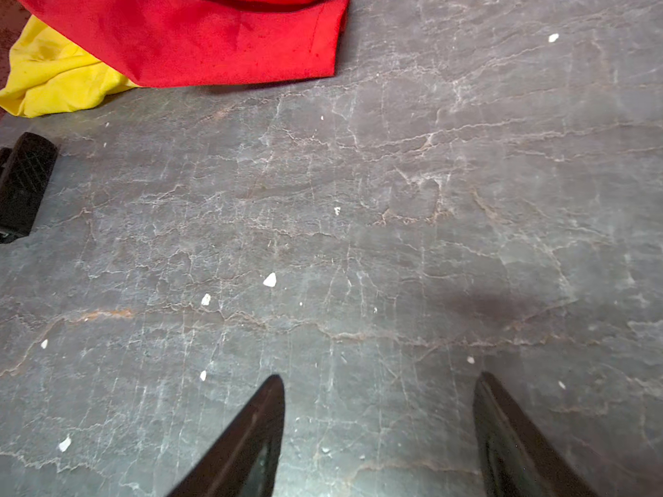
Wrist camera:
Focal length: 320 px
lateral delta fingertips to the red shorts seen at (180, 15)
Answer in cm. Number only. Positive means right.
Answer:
-16.2
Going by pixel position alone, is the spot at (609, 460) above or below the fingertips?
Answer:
below
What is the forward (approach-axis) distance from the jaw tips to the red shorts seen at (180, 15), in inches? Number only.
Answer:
10.1
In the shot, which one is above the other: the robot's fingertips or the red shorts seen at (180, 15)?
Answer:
the red shorts seen at (180, 15)
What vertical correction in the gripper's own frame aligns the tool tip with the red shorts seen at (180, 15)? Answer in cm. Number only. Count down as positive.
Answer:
-10.3
